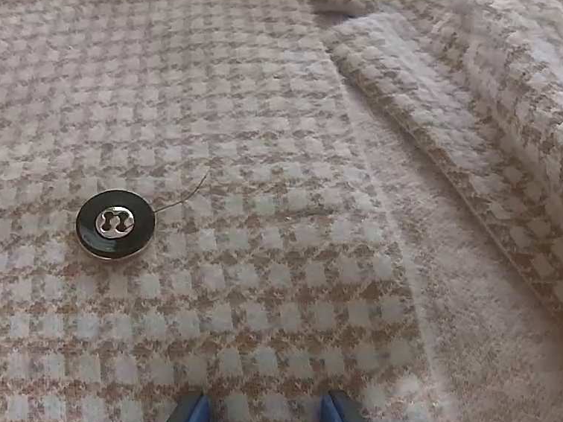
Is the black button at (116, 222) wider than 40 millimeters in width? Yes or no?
no
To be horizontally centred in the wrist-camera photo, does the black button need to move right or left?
right
